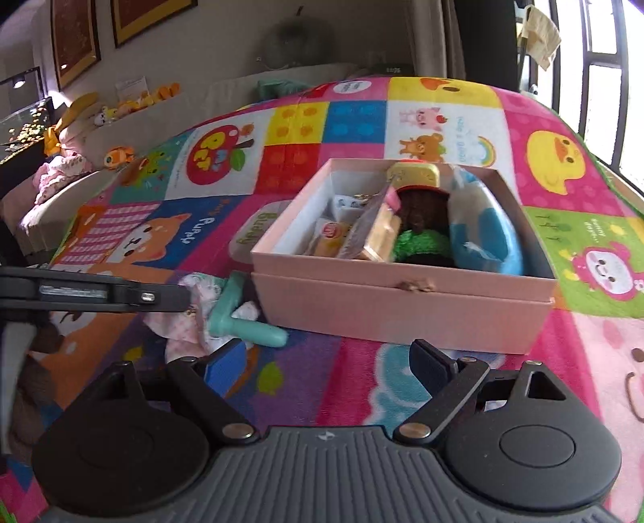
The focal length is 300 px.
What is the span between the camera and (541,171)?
1.160 ft

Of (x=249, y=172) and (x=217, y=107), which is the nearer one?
(x=249, y=172)

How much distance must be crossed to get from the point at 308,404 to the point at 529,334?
153 mm

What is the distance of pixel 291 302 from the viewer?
0.205 metres

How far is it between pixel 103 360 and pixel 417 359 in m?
0.259

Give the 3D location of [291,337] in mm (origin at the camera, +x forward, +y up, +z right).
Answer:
(221, -48, -26)

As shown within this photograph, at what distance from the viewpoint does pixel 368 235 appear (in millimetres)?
192

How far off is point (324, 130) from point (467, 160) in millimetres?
228

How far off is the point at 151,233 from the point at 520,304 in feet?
1.488

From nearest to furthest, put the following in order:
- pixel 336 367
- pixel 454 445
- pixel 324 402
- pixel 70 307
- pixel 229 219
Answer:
pixel 454 445 < pixel 70 307 < pixel 324 402 < pixel 336 367 < pixel 229 219

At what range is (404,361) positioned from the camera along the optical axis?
0.193 m

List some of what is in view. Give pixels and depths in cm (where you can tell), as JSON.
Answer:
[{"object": "pouch", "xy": [182, 326], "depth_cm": 19.6}, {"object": "blanket", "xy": [363, 386], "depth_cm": 18.3}, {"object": "bright window", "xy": [603, 80]}, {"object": "teal plastic handle-shaped toy", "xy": [251, 331], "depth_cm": 20.5}, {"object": "blue-and-white soft toy", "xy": [489, 230], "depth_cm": 17.8}, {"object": "yellow tin", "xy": [414, 175], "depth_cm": 28.4}]

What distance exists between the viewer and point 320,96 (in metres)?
0.479

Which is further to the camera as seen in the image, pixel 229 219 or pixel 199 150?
pixel 199 150

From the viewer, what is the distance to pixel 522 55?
0.882 metres

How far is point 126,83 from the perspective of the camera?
1.297 meters

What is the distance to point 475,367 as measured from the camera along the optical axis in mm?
84

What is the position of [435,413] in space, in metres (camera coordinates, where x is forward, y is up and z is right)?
(0.063, -0.034, 0.026)
